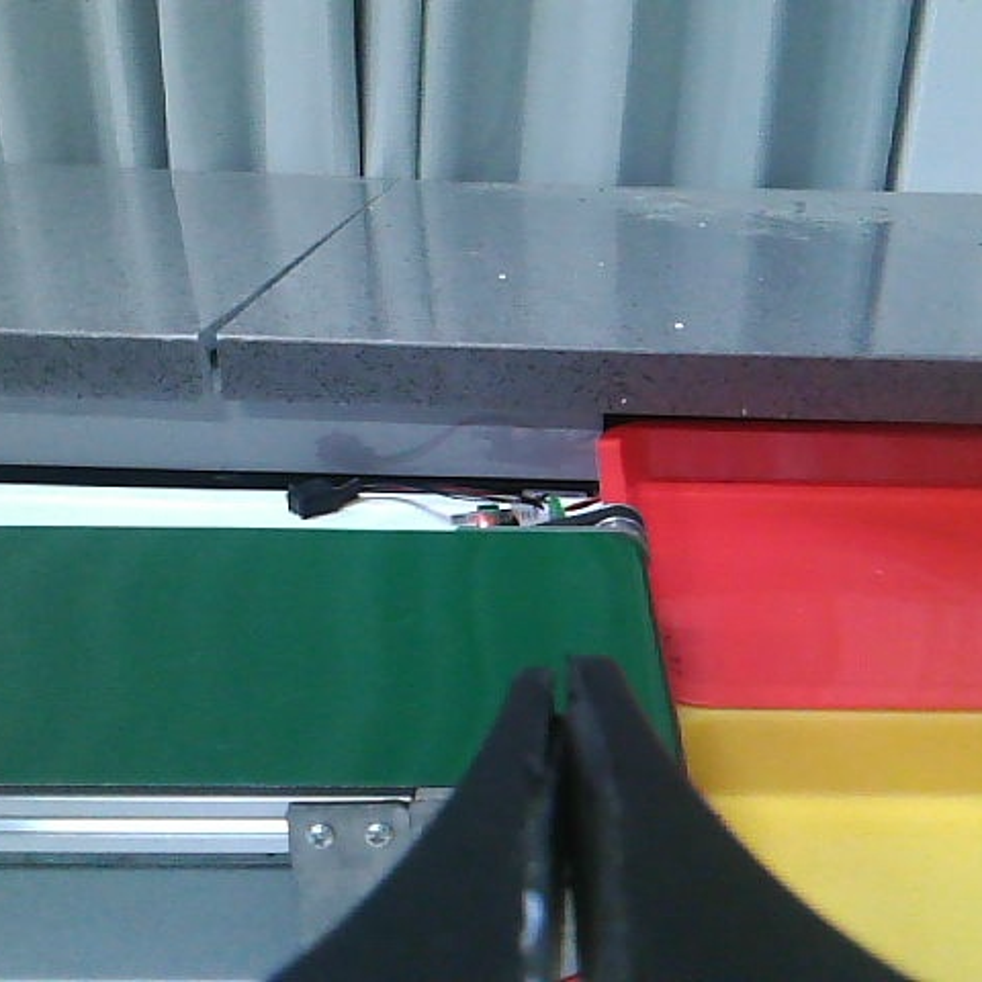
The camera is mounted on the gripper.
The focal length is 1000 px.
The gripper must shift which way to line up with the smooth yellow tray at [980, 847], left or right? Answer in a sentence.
To line up with the smooth yellow tray at [980, 847], the gripper must shift right.
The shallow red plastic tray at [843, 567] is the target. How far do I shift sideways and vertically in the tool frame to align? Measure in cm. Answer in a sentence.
To line the gripper up with the shallow red plastic tray at [843, 567] in its own frame, it should move 14.4 centimeters right and 16.1 centimeters down.
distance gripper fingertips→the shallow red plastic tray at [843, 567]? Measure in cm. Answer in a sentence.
The straight-line distance between the gripper tips and the shallow red plastic tray at [843, 567] is 43.1 centimeters.
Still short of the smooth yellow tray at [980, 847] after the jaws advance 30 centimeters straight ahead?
No
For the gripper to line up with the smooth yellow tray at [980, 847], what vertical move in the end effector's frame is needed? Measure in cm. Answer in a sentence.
Looking through the wrist camera, the vertical separation between the gripper's forward line and the smooth yellow tray at [980, 847] is 17.7 centimeters down.
